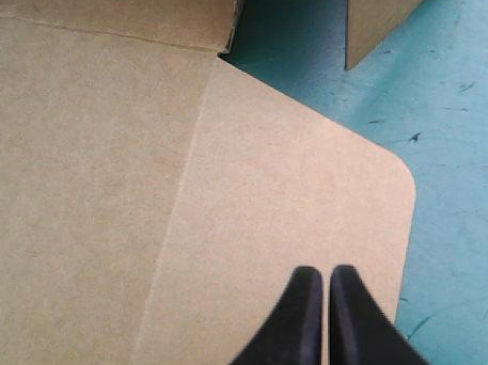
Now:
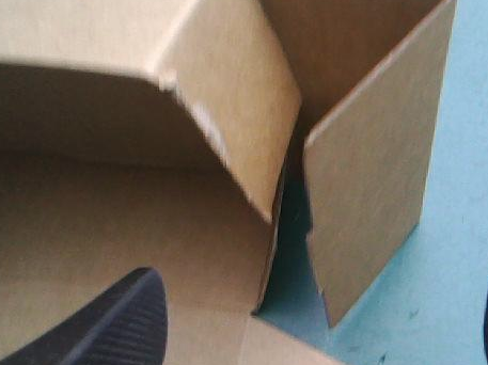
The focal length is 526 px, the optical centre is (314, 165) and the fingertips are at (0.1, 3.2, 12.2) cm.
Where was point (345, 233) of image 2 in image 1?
out of view
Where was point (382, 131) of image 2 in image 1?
out of view
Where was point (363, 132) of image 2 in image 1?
out of view
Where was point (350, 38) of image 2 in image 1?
out of view
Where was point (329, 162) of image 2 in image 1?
out of view
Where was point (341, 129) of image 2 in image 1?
out of view
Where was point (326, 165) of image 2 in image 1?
out of view
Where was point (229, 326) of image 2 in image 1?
[187, 68]
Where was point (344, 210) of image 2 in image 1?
out of view
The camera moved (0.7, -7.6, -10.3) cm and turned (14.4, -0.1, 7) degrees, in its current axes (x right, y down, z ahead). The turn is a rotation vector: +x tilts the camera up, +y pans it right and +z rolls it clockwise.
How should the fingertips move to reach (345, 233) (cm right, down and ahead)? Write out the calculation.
Same point in image 1: out of view, so can't triangulate
Depth ≈ 25.5 cm
Right of the camera = (x - centre x) * depth / focal length = (345 - 314) * 25.5 / 526 = 1.5 cm
Down from the camera = (y - centre y) * depth / focal length = (233 - 165) * 25.5 / 526 = 3.3 cm
Offset = (right, down, depth) - fingertips = (1.5, 3.3, 25.5) - (0.1, 3.2, 12.2) = (1.4, 0.1, 13.3) cm
Between the fingers? no
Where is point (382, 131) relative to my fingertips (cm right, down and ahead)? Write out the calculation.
Same point in image 1: out of view, so can't triangulate
Depth ≈ 23.1 cm
Right of the camera = (x - centre x) * depth / focal length = (382 - 314) * 23.1 / 526 = 3.0 cm
Down from the camera = (y - centre y) * depth / focal length = (131 - 165) * 23.1 / 526 = -1.5 cm
Offset = (right, down, depth) - fingertips = (3.0, -1.5, 23.1) - (0.1, 3.2, 12.2) = (2.9, -4.7, 10.9) cm
Between the fingers? no
